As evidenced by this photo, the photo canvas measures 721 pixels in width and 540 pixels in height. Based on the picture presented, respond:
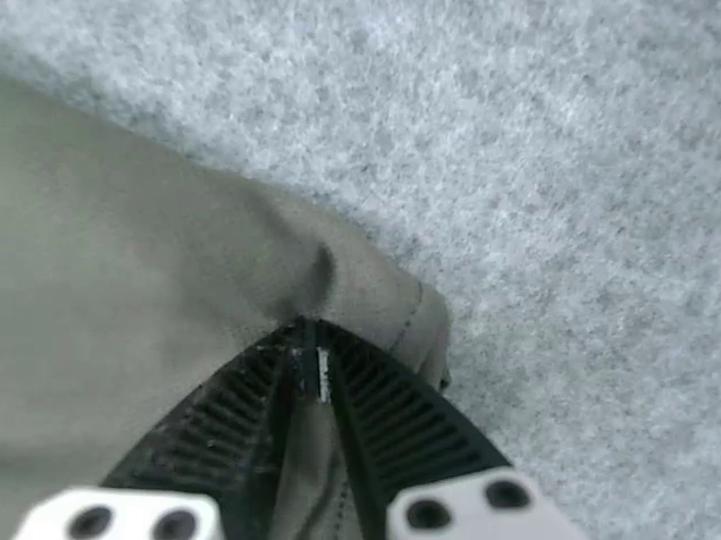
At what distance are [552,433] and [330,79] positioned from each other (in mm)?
100

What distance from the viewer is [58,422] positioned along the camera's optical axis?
4.24 inches

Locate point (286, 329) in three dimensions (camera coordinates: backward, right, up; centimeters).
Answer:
(-11.4, -1.6, -1.3)

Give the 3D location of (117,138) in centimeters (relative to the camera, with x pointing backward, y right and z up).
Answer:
(-10.0, -4.7, 2.6)

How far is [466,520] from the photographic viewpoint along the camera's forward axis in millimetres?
73

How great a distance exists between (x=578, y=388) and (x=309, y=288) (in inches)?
2.78

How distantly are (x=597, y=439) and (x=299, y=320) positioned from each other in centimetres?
8.2

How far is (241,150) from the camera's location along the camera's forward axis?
0.105 m

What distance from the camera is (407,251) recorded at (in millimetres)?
114

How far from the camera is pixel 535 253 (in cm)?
11.7

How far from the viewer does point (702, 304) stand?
124mm

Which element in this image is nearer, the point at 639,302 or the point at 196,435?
the point at 196,435

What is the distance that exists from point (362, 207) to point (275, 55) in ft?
0.115

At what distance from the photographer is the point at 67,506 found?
73mm

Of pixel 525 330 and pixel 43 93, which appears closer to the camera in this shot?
pixel 43 93

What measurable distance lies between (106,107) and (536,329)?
105mm

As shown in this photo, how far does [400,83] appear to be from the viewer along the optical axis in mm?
104

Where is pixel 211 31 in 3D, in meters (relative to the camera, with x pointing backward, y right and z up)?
(-0.099, -0.029, 0.046)

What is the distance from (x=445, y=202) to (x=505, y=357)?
4.1 cm

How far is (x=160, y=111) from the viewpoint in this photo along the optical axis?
0.335ft

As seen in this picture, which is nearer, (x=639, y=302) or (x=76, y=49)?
(x=76, y=49)
